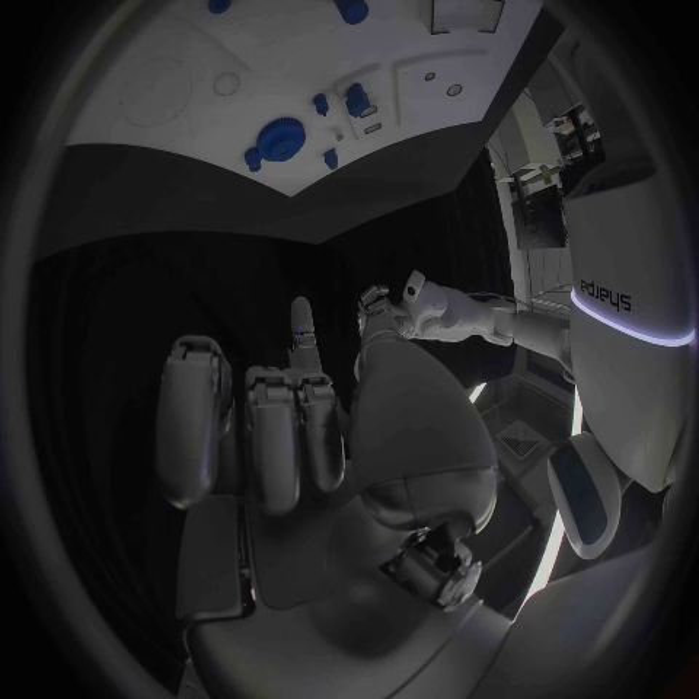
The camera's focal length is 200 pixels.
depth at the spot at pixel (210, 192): 21.7 centimetres
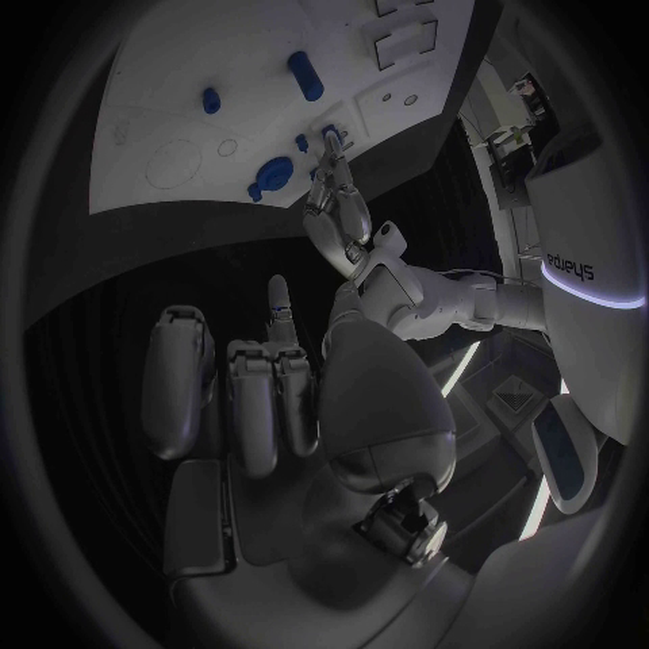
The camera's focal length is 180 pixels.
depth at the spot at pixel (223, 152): 15.6 centimetres
